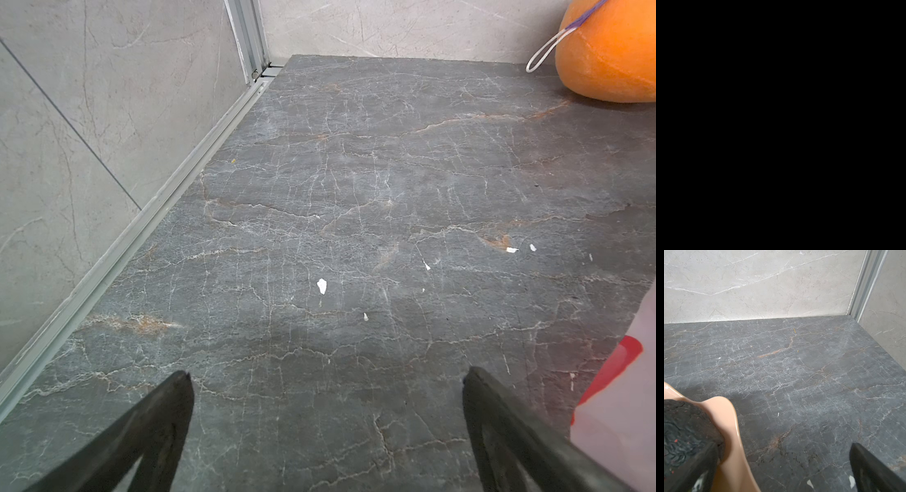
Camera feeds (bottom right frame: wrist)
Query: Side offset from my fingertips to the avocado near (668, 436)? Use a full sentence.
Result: The lateral shift required before the jaws line up with the avocado near (668, 436) is 88 mm left.
